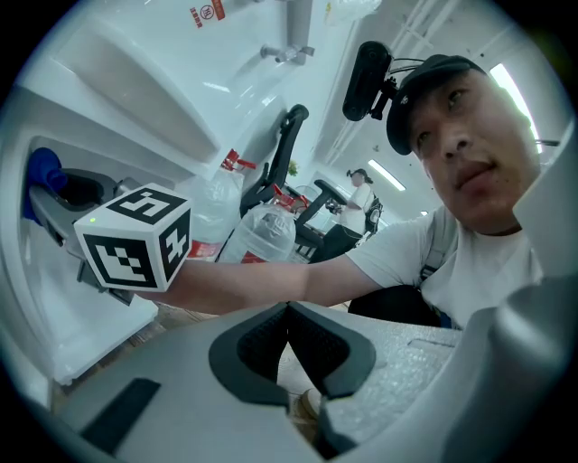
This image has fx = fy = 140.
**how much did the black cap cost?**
Can't tell from the photo.

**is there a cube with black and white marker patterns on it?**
Yes, on the left.

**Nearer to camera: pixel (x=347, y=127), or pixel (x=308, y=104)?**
pixel (x=308, y=104)

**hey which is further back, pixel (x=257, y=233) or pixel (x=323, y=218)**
pixel (x=323, y=218)

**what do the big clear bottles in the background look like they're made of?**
They look like they're made of clear plastic.

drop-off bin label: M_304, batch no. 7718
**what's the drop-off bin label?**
M_304

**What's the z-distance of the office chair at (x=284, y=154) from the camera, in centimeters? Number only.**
75.1

